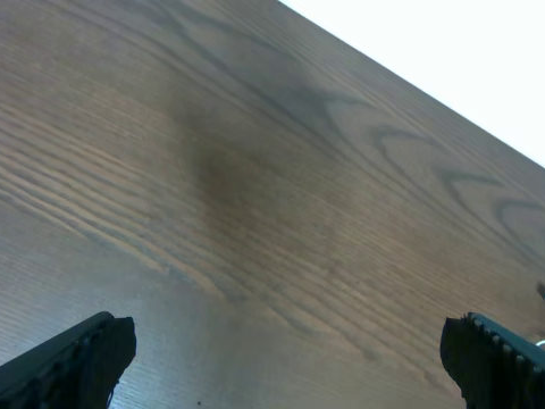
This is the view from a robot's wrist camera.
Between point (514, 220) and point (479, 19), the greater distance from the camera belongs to point (514, 220).
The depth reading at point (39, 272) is 13 inches.
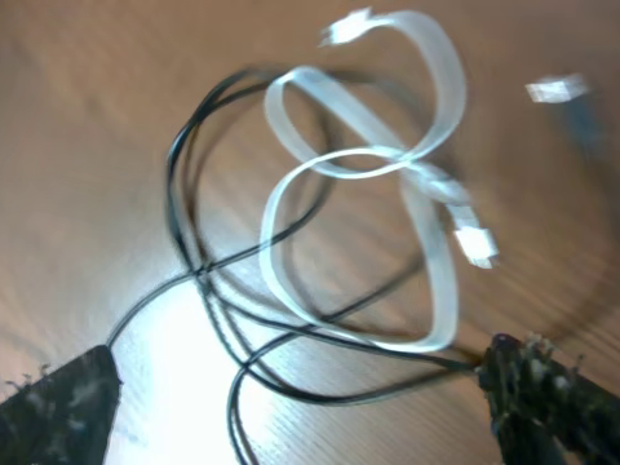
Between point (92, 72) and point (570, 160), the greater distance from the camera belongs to point (92, 72).
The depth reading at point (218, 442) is 12 inches.
